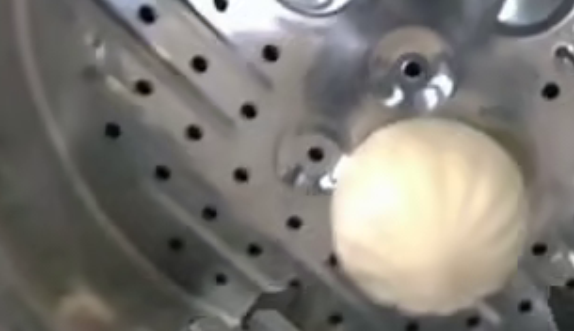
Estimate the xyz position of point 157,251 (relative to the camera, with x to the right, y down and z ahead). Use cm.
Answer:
(-5.3, 3.6, 27.8)

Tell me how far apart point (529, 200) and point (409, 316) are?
0.267ft

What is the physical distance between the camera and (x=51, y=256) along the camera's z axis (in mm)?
243

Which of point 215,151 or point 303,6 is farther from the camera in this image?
point 215,151

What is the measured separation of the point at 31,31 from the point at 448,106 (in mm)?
153

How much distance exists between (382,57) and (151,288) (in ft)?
0.459

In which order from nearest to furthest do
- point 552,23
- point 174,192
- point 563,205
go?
point 552,23
point 563,205
point 174,192

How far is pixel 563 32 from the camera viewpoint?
0.688ft

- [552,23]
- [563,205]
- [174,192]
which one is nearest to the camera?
[552,23]

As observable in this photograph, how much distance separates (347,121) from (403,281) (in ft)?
0.216

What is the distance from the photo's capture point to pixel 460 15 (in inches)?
8.43

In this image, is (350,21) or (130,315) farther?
(130,315)

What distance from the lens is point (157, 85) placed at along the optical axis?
0.247 metres

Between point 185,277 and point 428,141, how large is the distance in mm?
127

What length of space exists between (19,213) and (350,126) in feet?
0.397

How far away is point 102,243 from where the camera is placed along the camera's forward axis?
270 millimetres

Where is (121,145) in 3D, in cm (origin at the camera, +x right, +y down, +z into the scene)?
(-6.3, -0.8, 26.0)

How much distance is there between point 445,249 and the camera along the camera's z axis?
0.202 m

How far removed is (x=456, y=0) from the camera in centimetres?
21.2

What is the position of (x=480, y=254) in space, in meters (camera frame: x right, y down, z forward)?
(0.067, 0.031, 0.205)

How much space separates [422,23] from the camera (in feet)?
0.714

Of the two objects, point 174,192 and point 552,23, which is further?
point 174,192

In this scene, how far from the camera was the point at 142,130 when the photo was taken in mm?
256
